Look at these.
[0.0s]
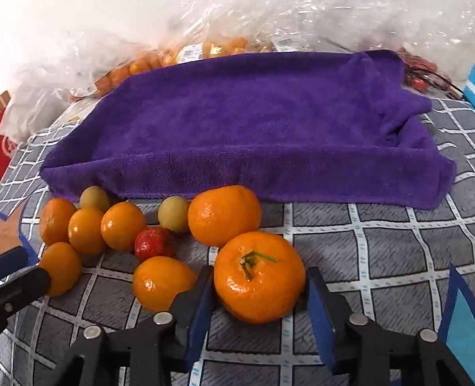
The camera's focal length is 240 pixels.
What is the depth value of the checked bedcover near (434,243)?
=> 112 mm
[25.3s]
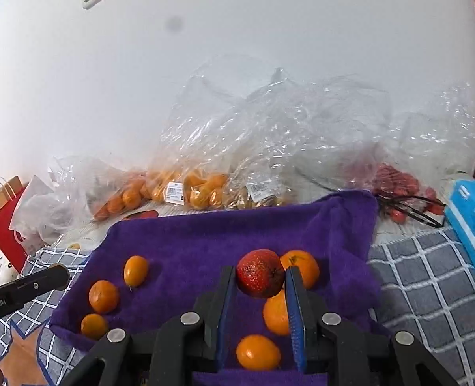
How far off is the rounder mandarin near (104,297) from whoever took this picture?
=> 237 mm
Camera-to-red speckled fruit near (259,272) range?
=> 107 mm
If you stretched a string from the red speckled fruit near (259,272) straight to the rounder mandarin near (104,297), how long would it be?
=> 229 mm
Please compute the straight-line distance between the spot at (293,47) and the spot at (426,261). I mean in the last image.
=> 375 mm
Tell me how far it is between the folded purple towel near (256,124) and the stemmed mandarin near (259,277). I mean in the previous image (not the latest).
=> 155 mm
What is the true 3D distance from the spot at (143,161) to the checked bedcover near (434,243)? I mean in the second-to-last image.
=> 196 mm
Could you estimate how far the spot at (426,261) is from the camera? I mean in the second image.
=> 201 mm
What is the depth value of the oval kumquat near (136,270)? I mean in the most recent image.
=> 273 mm
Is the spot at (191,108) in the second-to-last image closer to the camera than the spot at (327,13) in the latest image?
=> yes
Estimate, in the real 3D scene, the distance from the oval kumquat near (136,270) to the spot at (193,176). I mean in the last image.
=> 199 mm
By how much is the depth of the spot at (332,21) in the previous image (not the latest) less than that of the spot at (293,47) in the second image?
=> 98 mm
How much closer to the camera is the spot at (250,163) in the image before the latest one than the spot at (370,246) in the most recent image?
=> 106 mm
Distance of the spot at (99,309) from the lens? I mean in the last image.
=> 232 mm
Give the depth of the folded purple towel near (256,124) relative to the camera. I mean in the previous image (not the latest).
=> 214 mm
